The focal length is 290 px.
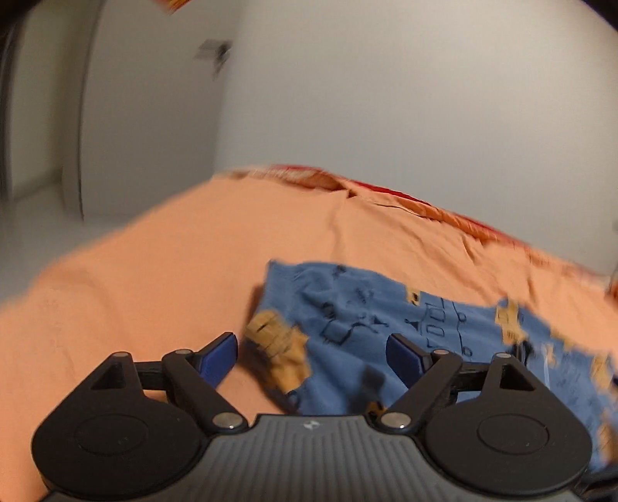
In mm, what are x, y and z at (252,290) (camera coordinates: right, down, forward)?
(-50, 23, 228)

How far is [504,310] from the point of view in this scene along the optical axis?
0.263 m

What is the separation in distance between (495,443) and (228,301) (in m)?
0.195

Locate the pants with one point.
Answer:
(386, 332)

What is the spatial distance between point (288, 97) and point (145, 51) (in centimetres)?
80.5

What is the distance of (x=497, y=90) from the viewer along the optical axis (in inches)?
42.25

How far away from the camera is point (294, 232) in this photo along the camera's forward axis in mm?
336

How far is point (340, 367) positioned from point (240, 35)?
5.314ft

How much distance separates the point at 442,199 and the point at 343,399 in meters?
1.488

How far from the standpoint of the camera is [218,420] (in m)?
0.058

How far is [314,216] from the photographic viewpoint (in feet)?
1.288

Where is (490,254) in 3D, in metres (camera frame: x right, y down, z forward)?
(0.322, -0.015, 0.453)

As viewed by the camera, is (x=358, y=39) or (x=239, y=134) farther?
(x=239, y=134)

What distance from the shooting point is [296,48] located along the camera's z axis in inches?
44.67

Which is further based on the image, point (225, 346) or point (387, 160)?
point (387, 160)

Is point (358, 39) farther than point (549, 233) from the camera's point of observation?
No

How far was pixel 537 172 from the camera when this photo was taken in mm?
1225

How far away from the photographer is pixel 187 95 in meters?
1.163
